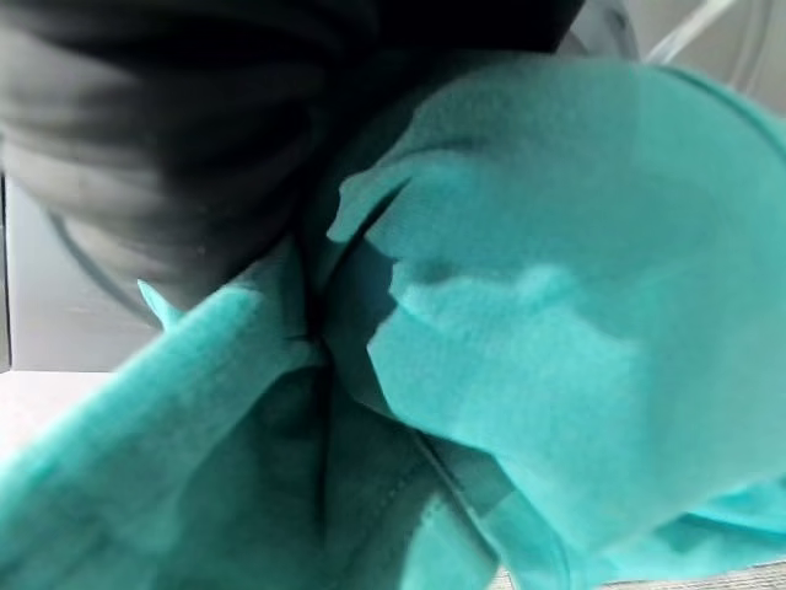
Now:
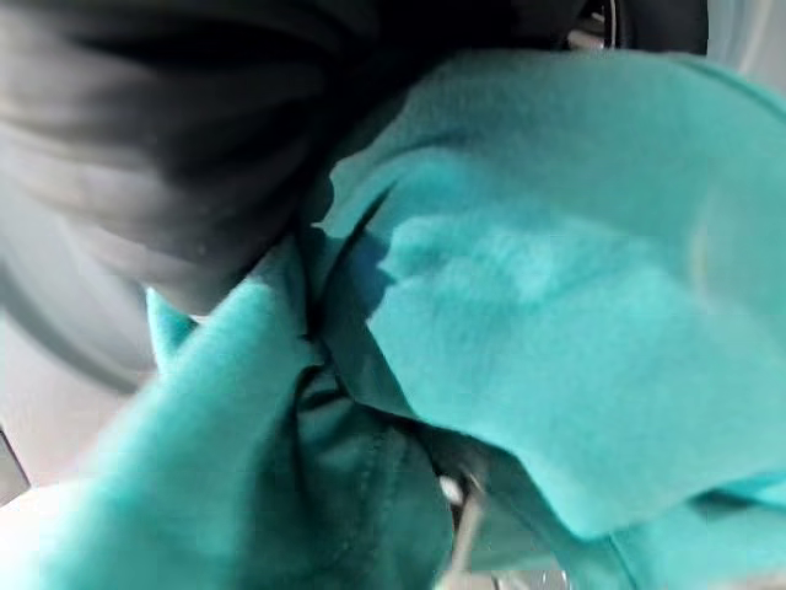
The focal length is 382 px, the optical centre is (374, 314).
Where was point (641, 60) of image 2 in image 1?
moved
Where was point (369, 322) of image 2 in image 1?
moved
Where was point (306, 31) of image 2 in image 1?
on the gripper
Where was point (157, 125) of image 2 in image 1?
on the gripper
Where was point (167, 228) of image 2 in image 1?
on the gripper
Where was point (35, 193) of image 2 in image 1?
on the gripper
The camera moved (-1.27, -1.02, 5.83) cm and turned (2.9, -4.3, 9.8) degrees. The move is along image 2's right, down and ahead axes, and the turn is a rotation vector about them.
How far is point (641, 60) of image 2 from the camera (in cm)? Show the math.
In image 1: it moved, so can't triangulate
Depth ≈ 7.0 cm
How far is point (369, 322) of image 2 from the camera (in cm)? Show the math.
In image 1: it moved, so can't triangulate
Depth ≈ 7.3 cm
